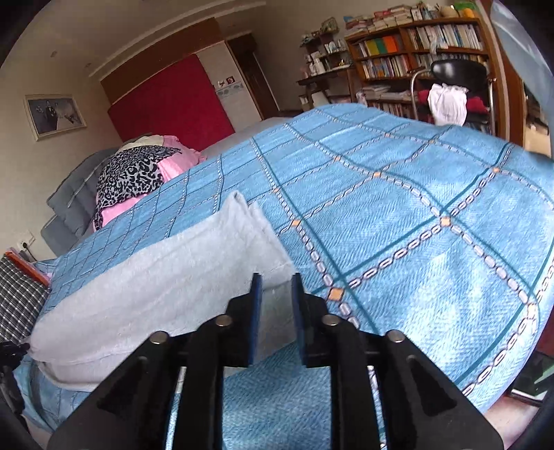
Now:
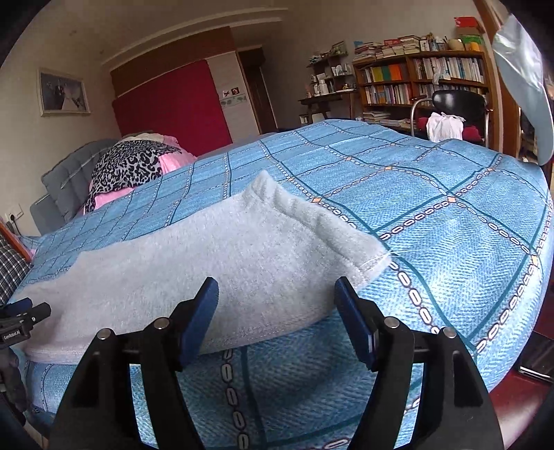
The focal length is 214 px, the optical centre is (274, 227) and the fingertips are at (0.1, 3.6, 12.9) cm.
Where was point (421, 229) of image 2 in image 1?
[398, 272]
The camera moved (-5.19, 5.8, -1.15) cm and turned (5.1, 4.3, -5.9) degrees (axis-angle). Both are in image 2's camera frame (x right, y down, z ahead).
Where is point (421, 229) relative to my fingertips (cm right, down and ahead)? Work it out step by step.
In image 1: (398, 272)
Lens distortion: too large to triangulate
Depth by eye: about 16.4 cm
Right of the camera: about 13.7 cm
Down from the camera: about 0.2 cm
From the fingertips = (right, down, depth) - fingertips = (13.7, 0.2, 16.4) - (0.1, 3.6, 12.9) = (13.6, -3.4, 3.5) cm
Would the fingertips close on that exact spot? no
